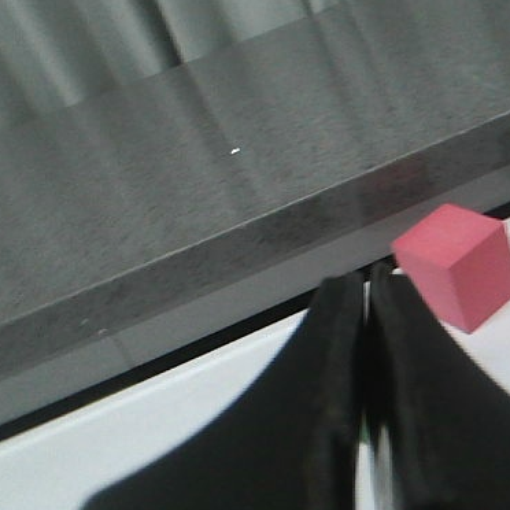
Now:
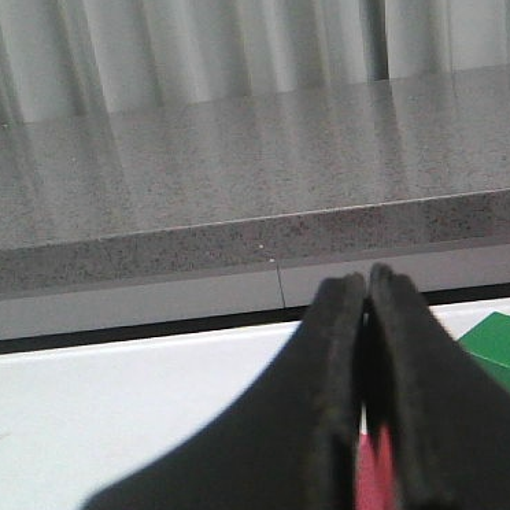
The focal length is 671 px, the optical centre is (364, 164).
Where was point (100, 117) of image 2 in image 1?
out of view
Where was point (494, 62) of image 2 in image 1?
[285, 20]
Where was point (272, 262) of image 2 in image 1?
[102, 332]
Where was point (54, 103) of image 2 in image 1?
out of view
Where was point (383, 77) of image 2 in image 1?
[178, 62]
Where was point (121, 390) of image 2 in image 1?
out of view
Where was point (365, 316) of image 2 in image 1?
on the gripper
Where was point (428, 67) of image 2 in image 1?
[220, 39]
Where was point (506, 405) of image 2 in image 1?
on the gripper
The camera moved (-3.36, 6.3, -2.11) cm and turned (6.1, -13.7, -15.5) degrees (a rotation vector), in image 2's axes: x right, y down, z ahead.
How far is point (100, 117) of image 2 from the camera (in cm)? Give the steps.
In image 1: out of view, so can't triangulate
Estimated depth ≈ 114.8 cm
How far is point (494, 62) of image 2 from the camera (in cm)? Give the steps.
In image 1: (285, 20)
Lens distortion: small
Without the rotation = (285, 20) rotated by (-6.1, 13.7, 15.5) degrees = (476, 98)
Shift in y = 98 - 62 = 36 px
Pixels from centre = 98 - 164 = -66 px
Depth = (focal length * move down - pixels from centre * move ahead) / shift = (671 * 6.3 - (-66) * (-2.11)) / 36 = (4227.3 - 139.26) / 36 = 4088.04 / 36 = 113.6 cm
